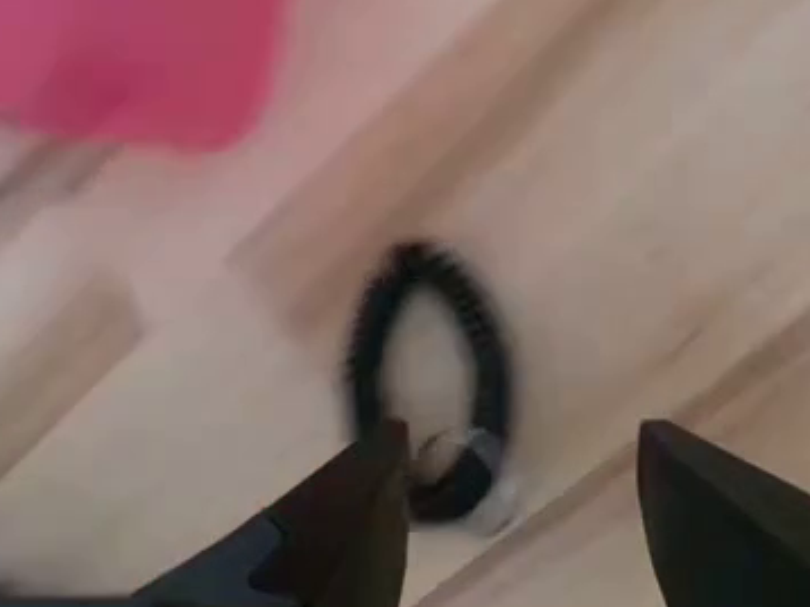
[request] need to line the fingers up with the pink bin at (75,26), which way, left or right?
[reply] The pink bin? left.
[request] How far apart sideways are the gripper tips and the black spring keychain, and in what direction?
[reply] 19 mm to the left or so.
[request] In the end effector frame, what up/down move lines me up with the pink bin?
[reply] 65 mm up in the tool frame.
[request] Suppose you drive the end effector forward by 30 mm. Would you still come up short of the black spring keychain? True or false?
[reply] True.
